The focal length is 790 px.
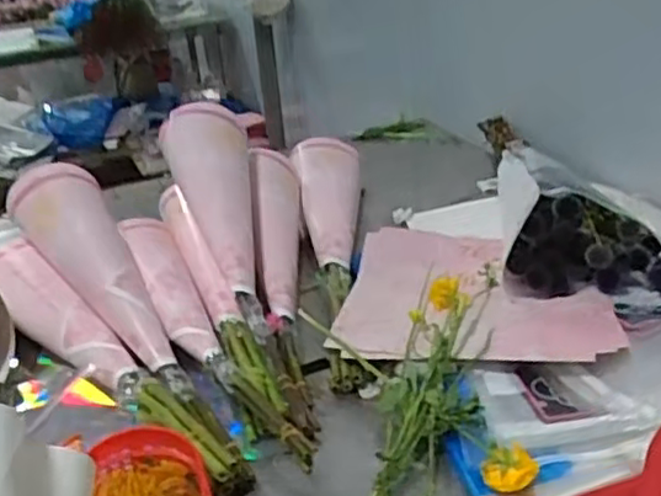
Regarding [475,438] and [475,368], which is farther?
[475,368]

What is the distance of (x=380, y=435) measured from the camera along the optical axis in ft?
3.188

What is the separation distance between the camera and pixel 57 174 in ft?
3.968

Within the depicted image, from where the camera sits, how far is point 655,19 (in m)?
1.114

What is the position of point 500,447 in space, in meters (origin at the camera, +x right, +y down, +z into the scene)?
(0.189, 0.222, 0.879)

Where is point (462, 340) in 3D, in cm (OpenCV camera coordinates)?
(17.6, 12.3, 105.5)

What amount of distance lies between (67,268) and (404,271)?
1.732 ft

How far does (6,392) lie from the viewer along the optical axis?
1.136 metres

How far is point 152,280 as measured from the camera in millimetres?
1195

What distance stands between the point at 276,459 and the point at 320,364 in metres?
0.221

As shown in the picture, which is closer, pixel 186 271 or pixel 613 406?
pixel 613 406

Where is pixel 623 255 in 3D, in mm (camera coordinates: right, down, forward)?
(433, 11, 1169)

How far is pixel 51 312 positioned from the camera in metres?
1.158

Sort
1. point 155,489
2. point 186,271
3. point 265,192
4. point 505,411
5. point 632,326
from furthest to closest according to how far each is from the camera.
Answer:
point 265,192 > point 186,271 > point 632,326 > point 505,411 > point 155,489

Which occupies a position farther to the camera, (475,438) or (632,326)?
(632,326)

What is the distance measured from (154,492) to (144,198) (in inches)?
39.03

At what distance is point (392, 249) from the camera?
135.6cm

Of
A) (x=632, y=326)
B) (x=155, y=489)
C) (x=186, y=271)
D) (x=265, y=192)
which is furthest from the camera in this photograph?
(x=265, y=192)

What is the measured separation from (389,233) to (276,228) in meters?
0.232

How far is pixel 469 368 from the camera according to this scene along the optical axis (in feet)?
3.338

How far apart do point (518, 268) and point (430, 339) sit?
197mm

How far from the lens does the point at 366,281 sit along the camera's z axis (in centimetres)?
125.5

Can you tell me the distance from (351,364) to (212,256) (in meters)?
0.281
